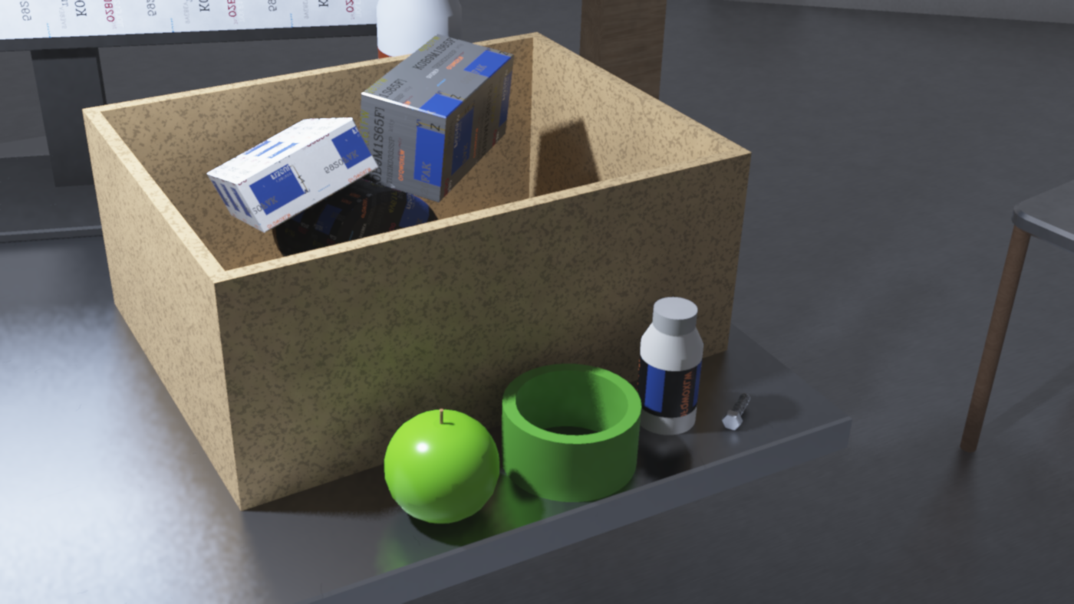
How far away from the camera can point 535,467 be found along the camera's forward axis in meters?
0.825

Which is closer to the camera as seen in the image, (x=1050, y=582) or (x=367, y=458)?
(x=367, y=458)

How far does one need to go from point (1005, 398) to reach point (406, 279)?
180.6cm

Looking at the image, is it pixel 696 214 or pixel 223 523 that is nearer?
pixel 223 523

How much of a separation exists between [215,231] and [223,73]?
276.4cm

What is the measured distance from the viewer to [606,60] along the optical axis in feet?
8.591

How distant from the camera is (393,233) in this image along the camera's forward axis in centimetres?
78.8

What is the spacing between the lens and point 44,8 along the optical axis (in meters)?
1.102

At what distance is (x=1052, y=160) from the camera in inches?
128.96

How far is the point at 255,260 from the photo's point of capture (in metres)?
1.073

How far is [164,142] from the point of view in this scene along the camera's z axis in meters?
0.983

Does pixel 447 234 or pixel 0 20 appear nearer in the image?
pixel 447 234

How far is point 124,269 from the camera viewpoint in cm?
95.9

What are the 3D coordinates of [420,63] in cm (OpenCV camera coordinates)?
(-9.0, -18.5, 97.3)

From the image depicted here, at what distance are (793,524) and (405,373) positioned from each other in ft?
4.281

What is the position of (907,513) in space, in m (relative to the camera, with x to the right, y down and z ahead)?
(0.598, 0.341, 2.035)

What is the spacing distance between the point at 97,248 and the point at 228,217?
0.154m
